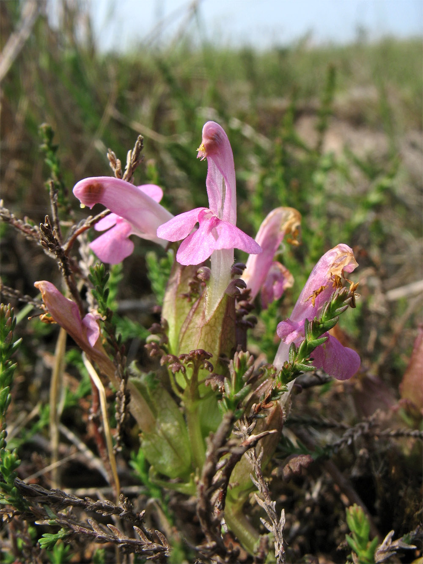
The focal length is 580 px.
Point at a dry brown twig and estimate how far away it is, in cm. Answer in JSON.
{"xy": [96, 529], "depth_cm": 6.0}
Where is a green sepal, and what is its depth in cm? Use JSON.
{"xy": [164, 430], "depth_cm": 6.8}
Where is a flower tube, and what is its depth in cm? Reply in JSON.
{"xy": [213, 219], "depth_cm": 6.1}
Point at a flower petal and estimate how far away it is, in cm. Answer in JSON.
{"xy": [219, 172], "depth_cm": 6.5}
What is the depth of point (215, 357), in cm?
6.4
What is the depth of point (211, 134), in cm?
6.2
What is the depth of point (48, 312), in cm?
6.4
